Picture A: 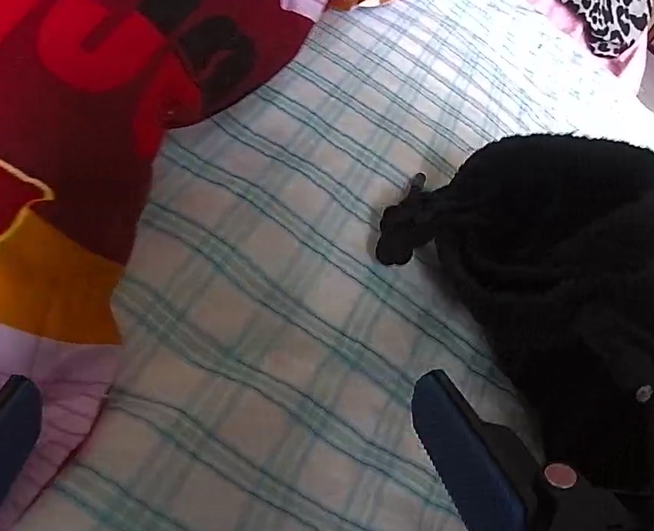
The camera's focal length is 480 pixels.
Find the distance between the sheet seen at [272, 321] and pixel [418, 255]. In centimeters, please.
It comes to 8.9cm.
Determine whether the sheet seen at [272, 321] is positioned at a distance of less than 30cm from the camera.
yes
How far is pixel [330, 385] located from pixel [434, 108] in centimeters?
roughly 21.8cm
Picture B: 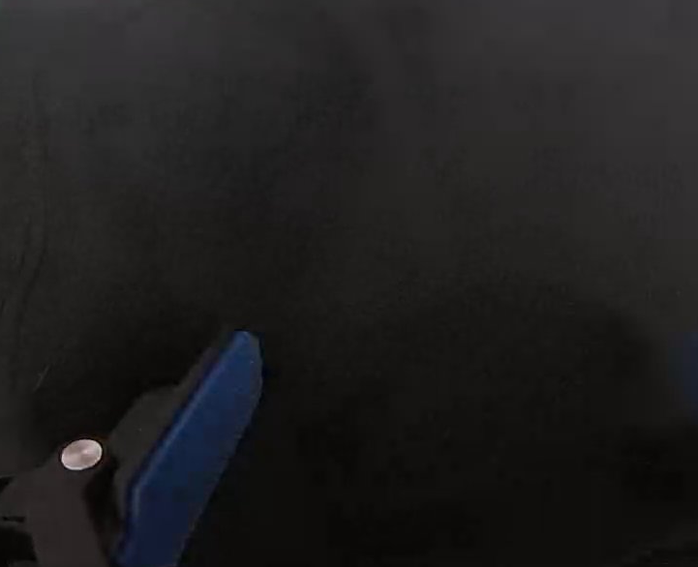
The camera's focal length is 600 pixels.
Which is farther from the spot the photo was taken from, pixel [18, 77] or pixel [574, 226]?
Pixel [18, 77] sits farther back.
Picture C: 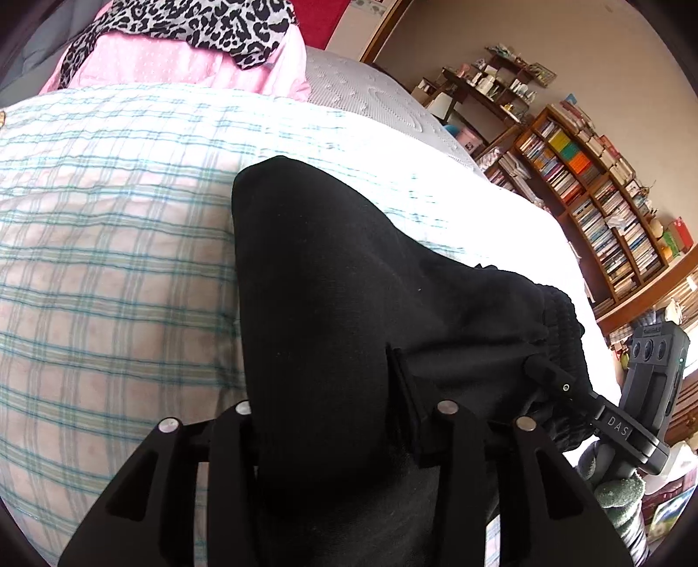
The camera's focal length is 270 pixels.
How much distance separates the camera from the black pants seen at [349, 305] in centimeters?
It's 10.0cm away.
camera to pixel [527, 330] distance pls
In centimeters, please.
About 16.2cm.
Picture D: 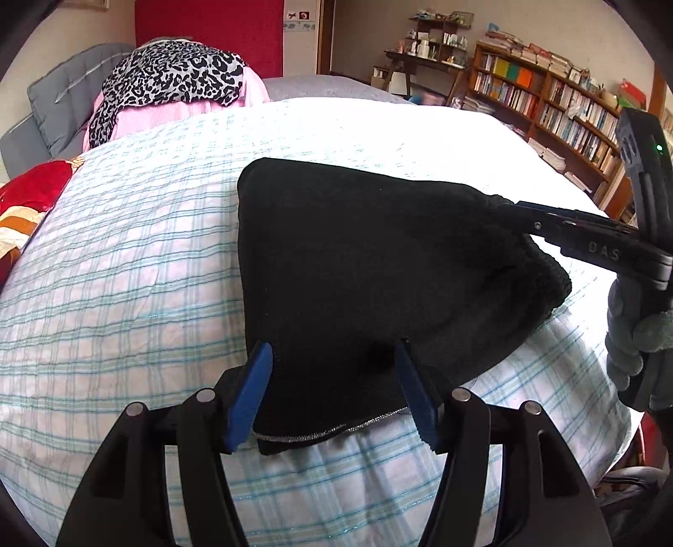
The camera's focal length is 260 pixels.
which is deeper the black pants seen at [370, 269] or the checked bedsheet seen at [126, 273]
The checked bedsheet is deeper.
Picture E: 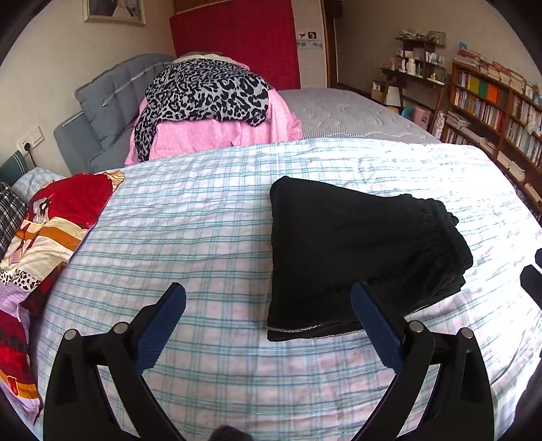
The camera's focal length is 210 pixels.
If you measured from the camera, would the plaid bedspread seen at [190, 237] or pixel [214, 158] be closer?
That would be the plaid bedspread seen at [190, 237].
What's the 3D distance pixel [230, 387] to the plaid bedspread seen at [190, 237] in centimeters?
roughly 24.1cm
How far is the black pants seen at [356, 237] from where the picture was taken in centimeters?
It's 22.9cm away.
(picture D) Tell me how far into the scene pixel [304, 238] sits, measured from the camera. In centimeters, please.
Looks like 16.2cm.
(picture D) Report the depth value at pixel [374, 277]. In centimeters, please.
That's 15.1cm.
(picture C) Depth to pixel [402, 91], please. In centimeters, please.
It's 159.4cm away.
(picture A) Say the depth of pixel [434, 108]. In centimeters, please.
Around 31.2cm.
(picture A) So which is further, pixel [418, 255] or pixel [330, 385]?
Pixel [418, 255].
